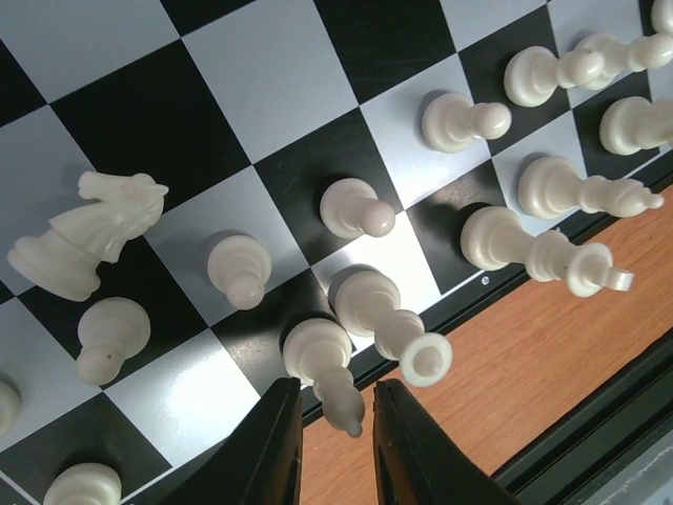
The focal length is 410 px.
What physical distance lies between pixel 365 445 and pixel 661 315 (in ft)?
0.501

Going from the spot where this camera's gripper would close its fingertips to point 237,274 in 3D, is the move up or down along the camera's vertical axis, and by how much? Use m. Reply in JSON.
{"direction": "up", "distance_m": 0.030}

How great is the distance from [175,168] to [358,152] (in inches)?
1.82

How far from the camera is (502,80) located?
0.382 ft

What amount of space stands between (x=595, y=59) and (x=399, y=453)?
99mm

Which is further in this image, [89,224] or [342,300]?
[342,300]

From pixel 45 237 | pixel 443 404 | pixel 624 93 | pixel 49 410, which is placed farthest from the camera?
pixel 443 404

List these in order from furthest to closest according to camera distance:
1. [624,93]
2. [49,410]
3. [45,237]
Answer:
[624,93] → [49,410] → [45,237]

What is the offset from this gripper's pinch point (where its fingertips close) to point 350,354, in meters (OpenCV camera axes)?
(0.004, -0.006, 0.022)

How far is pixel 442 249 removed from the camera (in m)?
0.125

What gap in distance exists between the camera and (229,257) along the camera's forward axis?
10.0cm

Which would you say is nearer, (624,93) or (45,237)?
(45,237)

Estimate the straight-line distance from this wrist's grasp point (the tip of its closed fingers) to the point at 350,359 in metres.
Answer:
0.031

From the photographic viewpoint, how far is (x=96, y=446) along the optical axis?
0.110 metres

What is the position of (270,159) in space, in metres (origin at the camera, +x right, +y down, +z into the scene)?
(-0.016, -0.024, 0.103)

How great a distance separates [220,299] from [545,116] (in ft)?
0.360

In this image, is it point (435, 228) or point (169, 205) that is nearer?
point (169, 205)

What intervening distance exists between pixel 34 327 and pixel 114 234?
34 mm

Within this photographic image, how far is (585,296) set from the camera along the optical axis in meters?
0.096

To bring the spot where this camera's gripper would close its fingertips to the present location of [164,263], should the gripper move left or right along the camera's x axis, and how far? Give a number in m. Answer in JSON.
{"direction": "left", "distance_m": 0.043}

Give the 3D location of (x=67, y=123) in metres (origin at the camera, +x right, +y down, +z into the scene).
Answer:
(-0.058, -0.028, 0.089)

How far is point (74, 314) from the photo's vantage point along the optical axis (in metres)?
0.099

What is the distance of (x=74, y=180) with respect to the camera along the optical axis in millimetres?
92

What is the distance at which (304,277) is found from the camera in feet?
0.375

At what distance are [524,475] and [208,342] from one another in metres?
0.170

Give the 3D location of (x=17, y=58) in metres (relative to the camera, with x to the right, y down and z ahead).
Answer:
(-0.064, -0.040, 0.083)

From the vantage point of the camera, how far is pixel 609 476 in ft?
0.703
